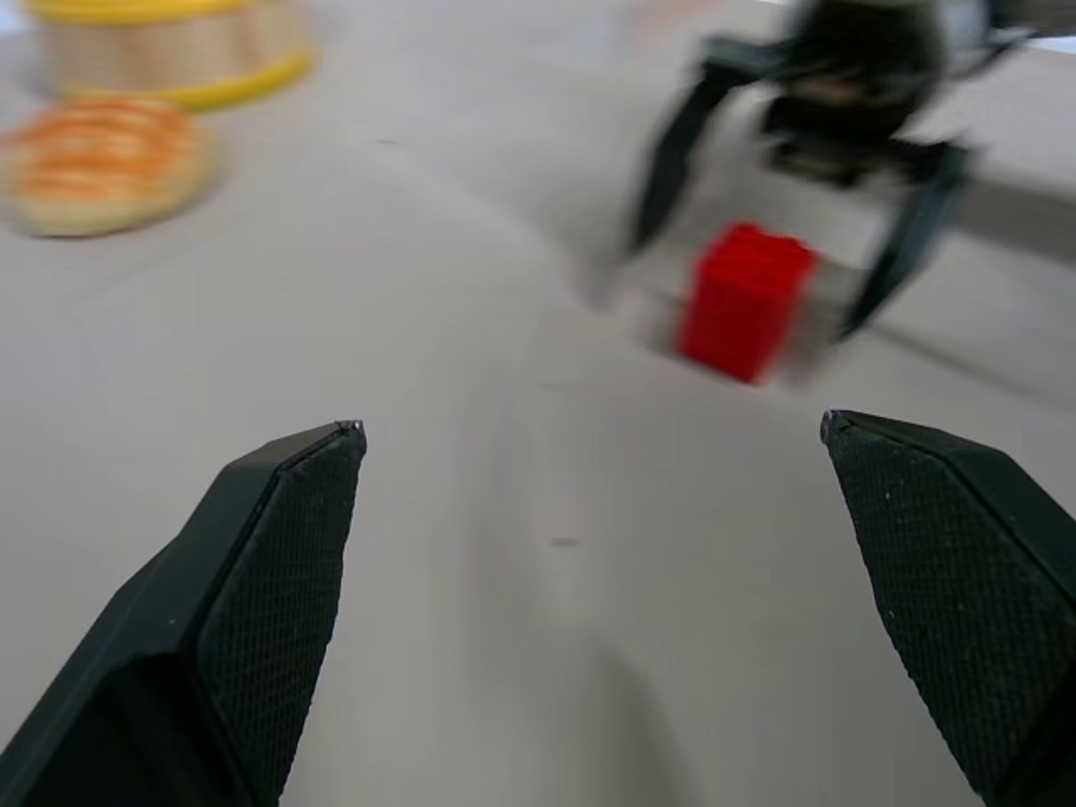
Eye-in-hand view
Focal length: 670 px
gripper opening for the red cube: 3 cm.
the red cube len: 5 cm.
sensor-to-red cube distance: 22 cm.
